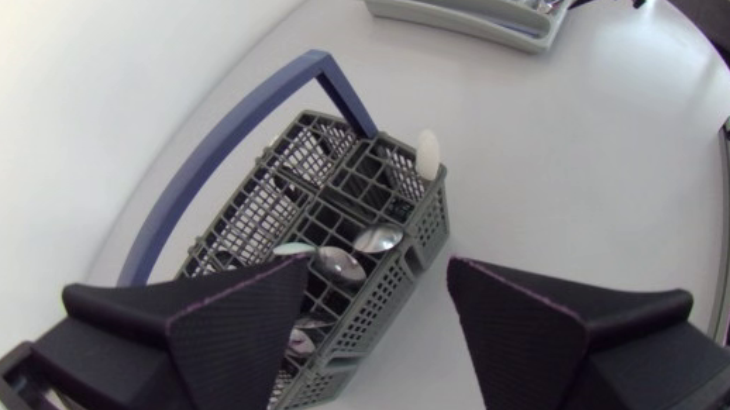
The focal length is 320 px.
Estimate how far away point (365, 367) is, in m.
0.268
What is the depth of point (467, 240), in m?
0.306
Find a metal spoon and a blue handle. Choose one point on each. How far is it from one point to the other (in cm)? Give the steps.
Metal spoon: pixel (379, 237), depth ≈ 19.1 cm
Blue handle: pixel (313, 65), depth ≈ 16.9 cm
Gap in the image plane ≈ 10.6 cm
Depth gap = 19.1 - 16.9 = 2.2 cm
Total distance = sqrt(gap in the image plane^2 + depth gap^2) = sqrt(10.6^2 + 2.2^2) = 10.8 cm
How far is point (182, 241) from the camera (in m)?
0.400
